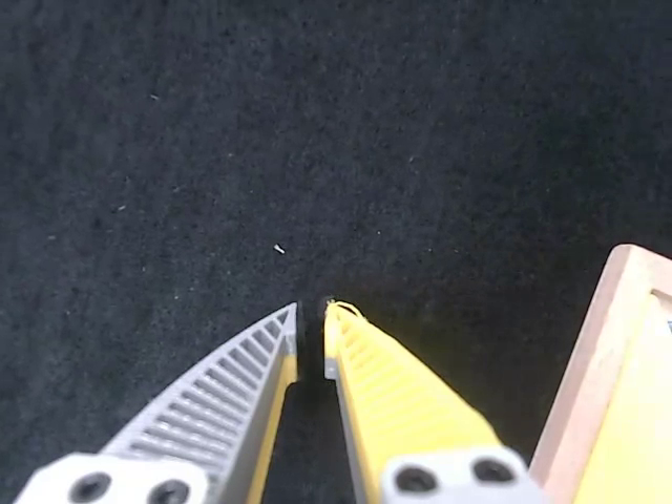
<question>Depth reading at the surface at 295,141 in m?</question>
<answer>The camera is 0.137 metres from the surface at 295,141.</answer>
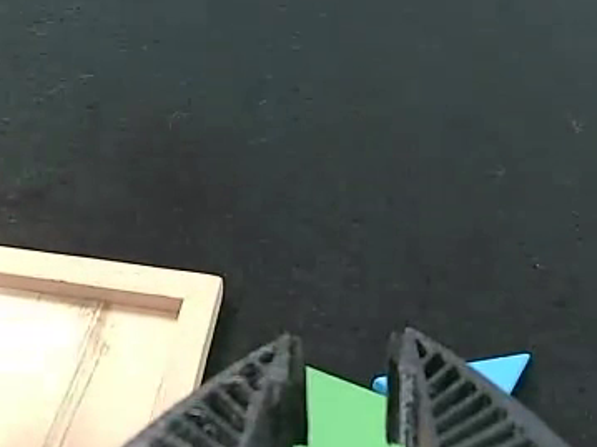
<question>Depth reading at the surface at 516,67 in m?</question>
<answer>The camera is 0.331 metres from the surface at 516,67.</answer>
